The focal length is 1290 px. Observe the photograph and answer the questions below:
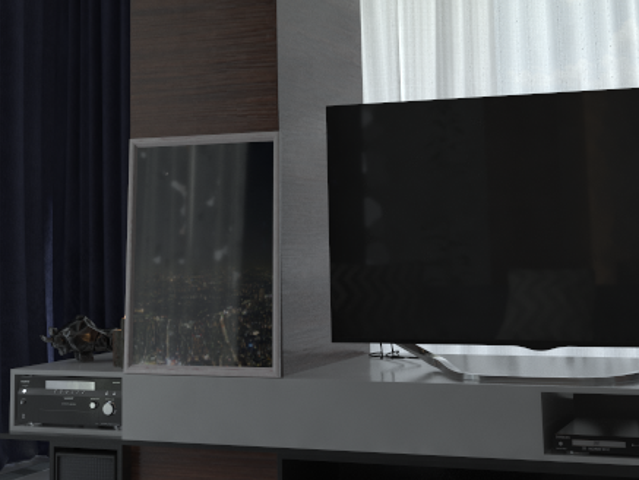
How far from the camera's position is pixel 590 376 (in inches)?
140

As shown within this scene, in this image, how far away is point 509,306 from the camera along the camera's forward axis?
3733 millimetres

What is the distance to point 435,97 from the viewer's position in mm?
5233

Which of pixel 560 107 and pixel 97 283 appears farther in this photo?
pixel 97 283

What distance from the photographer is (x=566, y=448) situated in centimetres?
348

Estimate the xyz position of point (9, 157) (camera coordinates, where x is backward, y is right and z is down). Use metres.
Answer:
(-5.39, -1.30, -0.34)

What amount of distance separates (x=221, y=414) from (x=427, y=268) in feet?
2.38

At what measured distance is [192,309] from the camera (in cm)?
388

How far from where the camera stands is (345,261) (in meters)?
3.90

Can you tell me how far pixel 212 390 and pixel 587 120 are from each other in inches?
51.8

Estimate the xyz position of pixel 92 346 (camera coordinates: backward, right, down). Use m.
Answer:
(-4.32, -0.75, 0.34)

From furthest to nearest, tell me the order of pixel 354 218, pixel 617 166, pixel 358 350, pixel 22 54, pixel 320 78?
1. pixel 22 54
2. pixel 358 350
3. pixel 320 78
4. pixel 354 218
5. pixel 617 166

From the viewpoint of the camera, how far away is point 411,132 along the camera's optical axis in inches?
151

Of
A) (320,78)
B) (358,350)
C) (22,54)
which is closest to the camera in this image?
(320,78)

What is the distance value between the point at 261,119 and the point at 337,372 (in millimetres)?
775

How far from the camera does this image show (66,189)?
566 cm

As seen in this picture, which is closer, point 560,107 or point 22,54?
point 560,107

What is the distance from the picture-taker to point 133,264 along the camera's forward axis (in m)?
3.95

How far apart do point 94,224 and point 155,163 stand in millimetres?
1737

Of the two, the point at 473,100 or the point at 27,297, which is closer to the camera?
the point at 473,100

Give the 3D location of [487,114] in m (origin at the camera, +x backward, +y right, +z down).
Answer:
(-3.75, 0.49, -0.36)

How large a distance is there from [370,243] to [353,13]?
100 centimetres

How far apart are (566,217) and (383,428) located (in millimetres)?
768
